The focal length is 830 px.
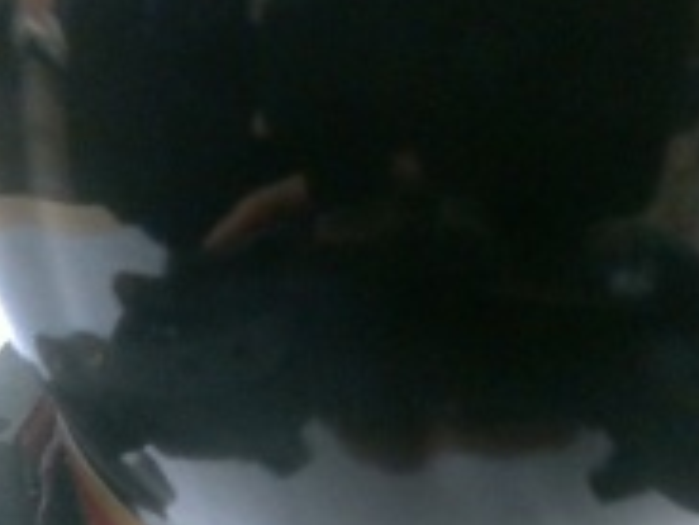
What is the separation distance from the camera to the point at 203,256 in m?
0.05

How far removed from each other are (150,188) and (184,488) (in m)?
0.03

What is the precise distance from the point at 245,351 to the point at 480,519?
0.070 ft

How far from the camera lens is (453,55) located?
0.05m

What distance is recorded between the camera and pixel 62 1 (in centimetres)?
5.1

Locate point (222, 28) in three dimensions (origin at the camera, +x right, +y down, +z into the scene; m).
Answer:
(-0.007, -0.013, 0.048)

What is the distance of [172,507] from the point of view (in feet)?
0.22

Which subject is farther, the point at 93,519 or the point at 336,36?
the point at 93,519

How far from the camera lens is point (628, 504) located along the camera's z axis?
61 mm

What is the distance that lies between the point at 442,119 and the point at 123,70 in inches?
0.79

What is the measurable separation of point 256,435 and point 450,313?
17 mm

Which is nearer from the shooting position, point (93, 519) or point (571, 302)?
point (571, 302)

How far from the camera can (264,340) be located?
5.5cm

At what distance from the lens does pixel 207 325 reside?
56 millimetres

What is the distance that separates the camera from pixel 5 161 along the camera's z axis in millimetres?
58

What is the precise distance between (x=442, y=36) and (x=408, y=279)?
0.048ft

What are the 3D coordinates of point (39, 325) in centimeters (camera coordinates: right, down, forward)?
(-2.4, 0.5, 6.3)

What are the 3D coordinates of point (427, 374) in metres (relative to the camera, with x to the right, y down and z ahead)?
(0.005, 0.007, 0.054)

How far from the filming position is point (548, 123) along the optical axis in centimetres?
4.7
